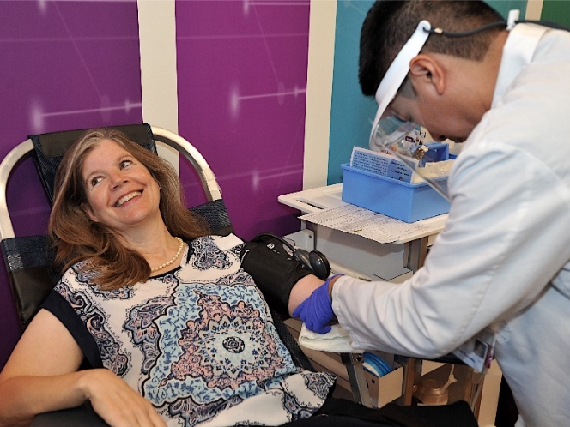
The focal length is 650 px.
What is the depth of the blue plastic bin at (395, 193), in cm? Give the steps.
Endpoints: (342, 185), (449, 210)
Actual span ~ 37.0 cm
Span in the image = sqrt((449 - 342)**2 + (210 - 185)**2) = 110 px
Distance from the camera = focal length * actual span / span in the image = 650 * 37.0 / 110 = 218.6 cm
